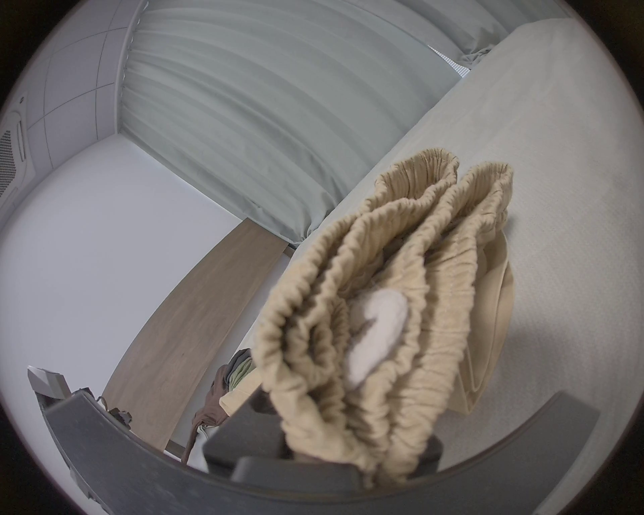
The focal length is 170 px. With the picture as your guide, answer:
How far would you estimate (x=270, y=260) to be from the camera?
1.18 meters

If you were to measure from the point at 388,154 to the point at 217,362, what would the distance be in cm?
128.5

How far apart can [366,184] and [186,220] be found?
123.2cm

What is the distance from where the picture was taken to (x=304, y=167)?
921 mm

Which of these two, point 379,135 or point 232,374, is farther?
point 379,135

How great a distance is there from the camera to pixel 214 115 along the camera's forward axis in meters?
0.80

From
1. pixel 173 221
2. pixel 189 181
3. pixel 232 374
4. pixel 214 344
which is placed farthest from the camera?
pixel 189 181

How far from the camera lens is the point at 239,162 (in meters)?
0.99

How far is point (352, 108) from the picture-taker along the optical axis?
652 mm

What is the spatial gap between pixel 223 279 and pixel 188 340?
0.40 meters

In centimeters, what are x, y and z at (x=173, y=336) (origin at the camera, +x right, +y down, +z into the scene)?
(-73.7, 38.8, 65.6)

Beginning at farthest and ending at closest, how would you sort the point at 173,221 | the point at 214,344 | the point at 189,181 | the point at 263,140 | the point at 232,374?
the point at 189,181 > the point at 173,221 > the point at 263,140 > the point at 214,344 > the point at 232,374

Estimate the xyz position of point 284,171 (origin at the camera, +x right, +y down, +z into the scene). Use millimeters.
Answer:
(-224, -525, 977)

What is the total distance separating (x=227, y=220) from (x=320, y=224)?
74.7 centimetres

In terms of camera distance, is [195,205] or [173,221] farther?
[195,205]

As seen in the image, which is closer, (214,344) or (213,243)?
(214,344)

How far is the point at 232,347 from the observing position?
2.612 feet

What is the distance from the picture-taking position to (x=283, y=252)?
1290 millimetres

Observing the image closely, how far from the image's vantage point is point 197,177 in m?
1.10

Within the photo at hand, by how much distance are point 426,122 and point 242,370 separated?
0.89 m

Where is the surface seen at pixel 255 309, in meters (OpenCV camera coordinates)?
(-0.387, 0.304, 0.968)

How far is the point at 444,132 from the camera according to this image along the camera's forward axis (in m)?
0.26

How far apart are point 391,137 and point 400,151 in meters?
0.31
